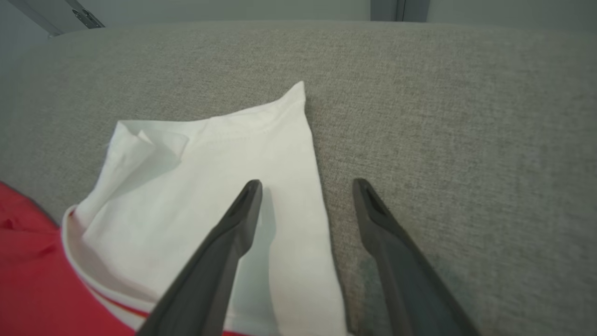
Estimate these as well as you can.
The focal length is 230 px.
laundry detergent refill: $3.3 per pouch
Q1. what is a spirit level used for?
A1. it's used to check whether a surface is perfectly horizontal or vertical.

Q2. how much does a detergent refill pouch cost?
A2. it costs $3.3 per pouch.

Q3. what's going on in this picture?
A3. two dark gripper fingers are reaching over a piece of white and red fabric that's lying on a grey surface.

Q4. How far into the scene is pixel (479,138), counting from the camera (centimetres)?
A4. ~10.1 centimeters.

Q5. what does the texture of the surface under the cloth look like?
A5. it's speckled grey and looks a bit like woven fabric.

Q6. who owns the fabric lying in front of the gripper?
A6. there's no way to tell who owns it from this photo.

Q7. Measure the straight-line distance from the white sleeve seen at (209,186) to pixel (546,157). Report lengths in centimetres.
A7. ~15.1 centimeters.

Q8. Pixel (227,249) and the white sleeve seen at (209,186): which is further from the camera?
A8. The white sleeve seen at (209,186).

